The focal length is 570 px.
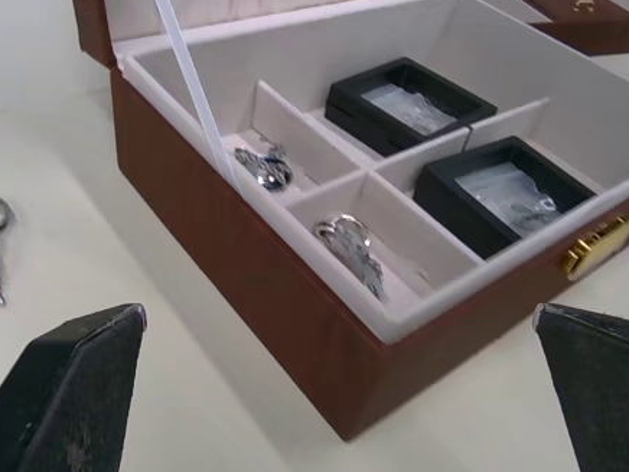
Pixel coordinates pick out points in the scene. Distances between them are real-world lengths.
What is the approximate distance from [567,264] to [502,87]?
0.17 meters

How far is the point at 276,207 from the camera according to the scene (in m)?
0.18

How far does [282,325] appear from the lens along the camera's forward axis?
196 mm

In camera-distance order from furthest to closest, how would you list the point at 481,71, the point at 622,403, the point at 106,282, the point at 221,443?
the point at 481,71
the point at 106,282
the point at 221,443
the point at 622,403

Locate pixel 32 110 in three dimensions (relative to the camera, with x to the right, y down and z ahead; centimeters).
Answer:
(-15.0, -6.7, 30.0)

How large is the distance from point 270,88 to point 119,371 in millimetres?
225

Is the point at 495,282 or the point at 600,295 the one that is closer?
the point at 495,282

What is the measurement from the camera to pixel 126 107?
240mm

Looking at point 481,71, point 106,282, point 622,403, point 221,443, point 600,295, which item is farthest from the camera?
point 481,71

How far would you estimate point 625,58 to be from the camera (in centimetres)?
47.8

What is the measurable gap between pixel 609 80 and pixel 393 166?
0.433 ft

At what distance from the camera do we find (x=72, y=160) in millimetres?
275

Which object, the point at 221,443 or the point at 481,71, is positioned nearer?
the point at 221,443

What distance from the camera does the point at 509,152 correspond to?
0.30m

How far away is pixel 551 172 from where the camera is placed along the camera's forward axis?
0.957 ft

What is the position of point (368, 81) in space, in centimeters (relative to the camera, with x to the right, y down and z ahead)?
(3.1, -8.8, 33.4)

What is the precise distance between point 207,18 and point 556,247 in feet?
0.62

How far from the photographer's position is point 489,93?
35.3 centimetres

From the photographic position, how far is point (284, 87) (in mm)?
307

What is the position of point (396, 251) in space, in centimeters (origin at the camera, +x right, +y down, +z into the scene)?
(3.6, 0.7, 25.4)

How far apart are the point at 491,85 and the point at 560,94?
0.140 feet

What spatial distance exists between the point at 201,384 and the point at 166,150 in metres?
0.09

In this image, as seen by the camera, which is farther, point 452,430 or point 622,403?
point 452,430
